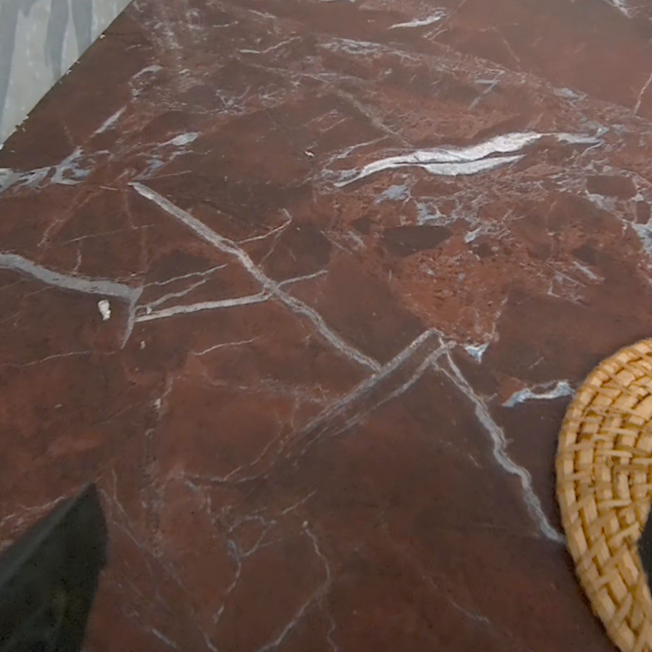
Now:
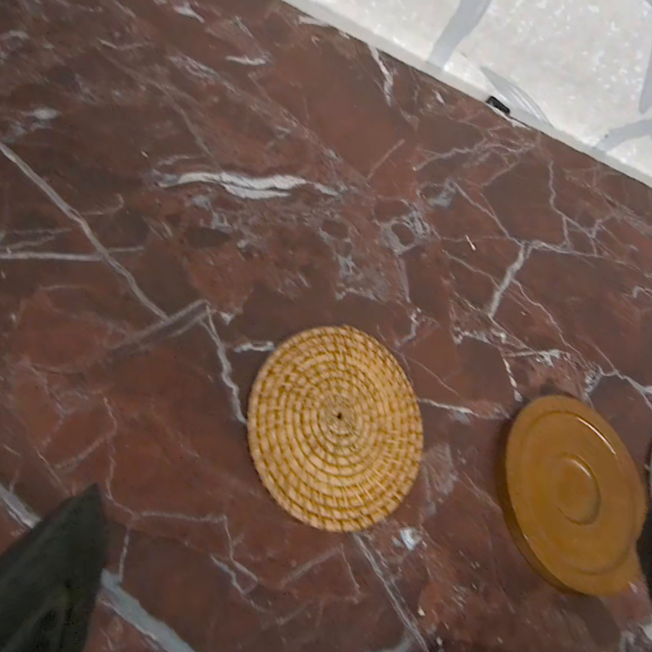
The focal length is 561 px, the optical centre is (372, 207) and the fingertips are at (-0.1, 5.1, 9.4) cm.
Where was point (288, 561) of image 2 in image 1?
out of view
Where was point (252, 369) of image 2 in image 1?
[544, 433]
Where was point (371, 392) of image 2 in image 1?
out of view
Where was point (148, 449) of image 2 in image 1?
[392, 616]
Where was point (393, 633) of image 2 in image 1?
out of view
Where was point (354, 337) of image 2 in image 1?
out of view
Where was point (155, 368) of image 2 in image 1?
[377, 455]
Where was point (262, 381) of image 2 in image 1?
[572, 454]
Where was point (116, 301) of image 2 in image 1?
[300, 354]
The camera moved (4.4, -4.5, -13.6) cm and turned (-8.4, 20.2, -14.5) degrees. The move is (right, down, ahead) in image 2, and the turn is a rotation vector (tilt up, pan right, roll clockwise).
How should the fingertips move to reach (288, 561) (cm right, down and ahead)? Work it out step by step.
Same point in image 1: out of view, so can't triangulate
Depth ≈ 28.4 cm
Right of the camera ≈ -4.2 cm
Down from the camera ≈ 16.8 cm
Offset = (right, down, depth) - fingertips = (-4.2, 16.8, 28.4) - (-0.1, 5.1, 9.4) = (-4.1, 11.7, 19.0) cm
Is that point where the fingertips would close? no
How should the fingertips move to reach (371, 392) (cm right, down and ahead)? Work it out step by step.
Same point in image 1: out of view, so can't triangulate
Depth ≈ 34.2 cm
Right of the camera ≈ 0.0 cm
Down from the camera ≈ 10.6 cm
Offset = (right, down, depth) - fingertips = (0.0, 10.6, 34.2) - (-0.1, 5.1, 9.4) = (0.1, 5.5, 24.8) cm
Is that point where the fingertips would close? no
